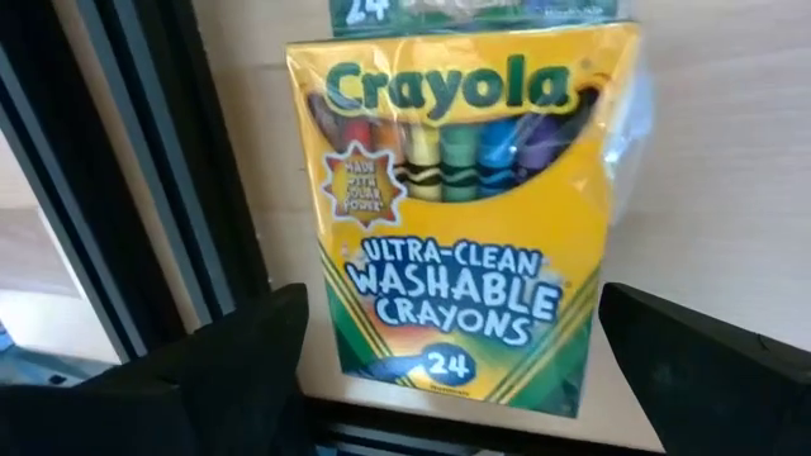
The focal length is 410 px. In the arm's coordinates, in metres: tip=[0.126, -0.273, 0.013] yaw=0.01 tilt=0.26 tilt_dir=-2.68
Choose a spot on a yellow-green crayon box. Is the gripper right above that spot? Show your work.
Yellow-green crayon box: pixel (463, 232)
Spot straight below the gripper: (447, 304)
Gap right in the image ≈ 0.003 m
Gap up in the image ≈ 0.023 m
Image right, in the arm's axes = (cos(yaw), sin(yaw)) = (cos(0.01), sin(0.01)) = (1.000, 0.010)
Image up, in the arm's axes = (-sin(yaw), cos(yaw)) = (-0.010, 1.000)
Move = gap right * image right + gap up * image up = 0.003 * (1.000, 0.010) + 0.023 * (-0.010, 1.000) = (0.003, 0.023) m
Target = tip + move = (0.126, -0.273) + (0.003, 0.023) = (0.129, -0.250) m
Distance to move = sqrt(0.003^2 + 0.023^2) = 0.023 m
Lined up (within 0.02 m)? 0.023 >= 0.02, so no
